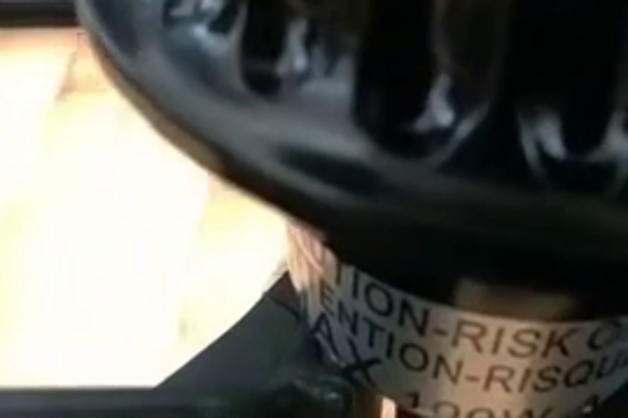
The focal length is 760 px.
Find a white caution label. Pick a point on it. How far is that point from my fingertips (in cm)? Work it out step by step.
Where the fingertips would meet: at (452, 234), depth ≈ 11.0 cm
White caution label: at (482, 370), depth ≈ 6.2 cm
Forward = object depth - fingertip depth = 6.2 - 11.0 = -4.8 cm
Right of the fingertips ≈ -0.2 cm
Down from the fingertips ≈ 0.3 cm
Distance = √(forward² + right² + down²) = √((-4.8)² + (-0.2)² + 0.3²) = 4.8 cm
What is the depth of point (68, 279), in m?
0.30
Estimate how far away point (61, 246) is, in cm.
31.5
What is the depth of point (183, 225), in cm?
32.8
